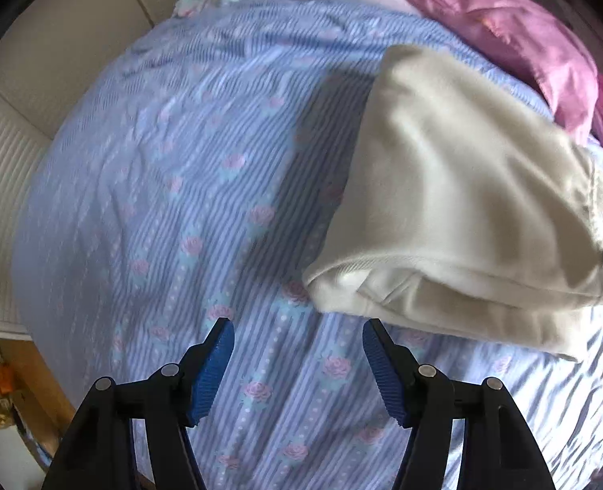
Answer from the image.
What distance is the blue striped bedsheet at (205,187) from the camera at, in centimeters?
The depth is 21.4 cm.
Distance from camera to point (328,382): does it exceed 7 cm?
yes
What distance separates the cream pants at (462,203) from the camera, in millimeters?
The cream pants at (462,203) sits about 128 mm away.
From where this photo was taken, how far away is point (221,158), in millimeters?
221 mm from the camera.
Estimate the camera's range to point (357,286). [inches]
It's roughly 5.7 in from the lens.
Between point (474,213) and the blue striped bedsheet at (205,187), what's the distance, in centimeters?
Roughly 21.9 cm in a straight line.
